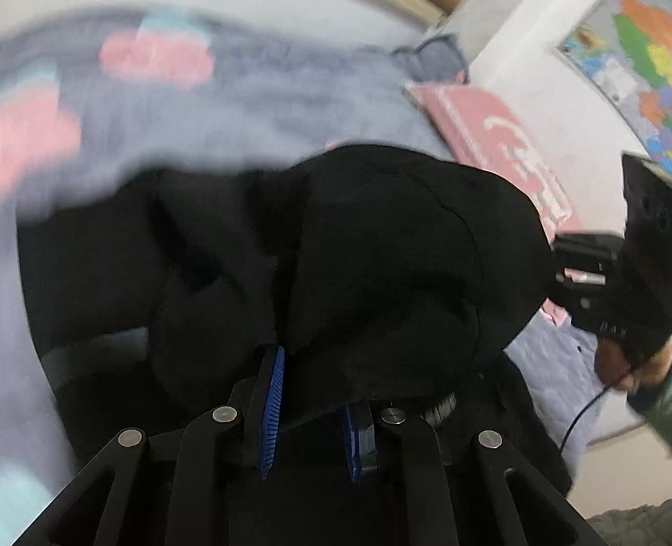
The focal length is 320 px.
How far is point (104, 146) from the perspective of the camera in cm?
26.8

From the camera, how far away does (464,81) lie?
78.4cm

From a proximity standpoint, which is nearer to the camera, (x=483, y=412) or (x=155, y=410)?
(x=155, y=410)

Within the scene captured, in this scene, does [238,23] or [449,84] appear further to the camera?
[449,84]

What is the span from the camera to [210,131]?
358mm

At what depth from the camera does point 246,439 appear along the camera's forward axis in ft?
0.22

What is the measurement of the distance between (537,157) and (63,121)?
3.308 ft

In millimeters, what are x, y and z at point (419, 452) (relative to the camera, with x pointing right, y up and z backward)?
(20, -42, -63)

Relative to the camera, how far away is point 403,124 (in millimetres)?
662

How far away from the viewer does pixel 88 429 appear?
5.58 inches

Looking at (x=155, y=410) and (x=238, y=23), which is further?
(x=238, y=23)

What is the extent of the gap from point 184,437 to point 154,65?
55.0 cm

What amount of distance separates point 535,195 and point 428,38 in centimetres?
60.8

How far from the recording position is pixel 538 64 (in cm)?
73.1

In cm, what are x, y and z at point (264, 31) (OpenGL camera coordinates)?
(-15.7, 56.4, -56.4)

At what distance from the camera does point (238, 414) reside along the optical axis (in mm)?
72

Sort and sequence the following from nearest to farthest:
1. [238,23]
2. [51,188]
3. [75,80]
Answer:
[51,188] → [75,80] → [238,23]

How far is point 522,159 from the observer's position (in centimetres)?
67.2

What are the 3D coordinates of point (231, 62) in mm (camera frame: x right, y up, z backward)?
(-185, 389, -463)

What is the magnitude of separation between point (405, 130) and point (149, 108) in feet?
1.75

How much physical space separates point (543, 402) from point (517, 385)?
99mm

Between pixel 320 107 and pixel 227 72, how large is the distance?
183 millimetres

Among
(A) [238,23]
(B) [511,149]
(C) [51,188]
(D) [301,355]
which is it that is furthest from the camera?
(B) [511,149]
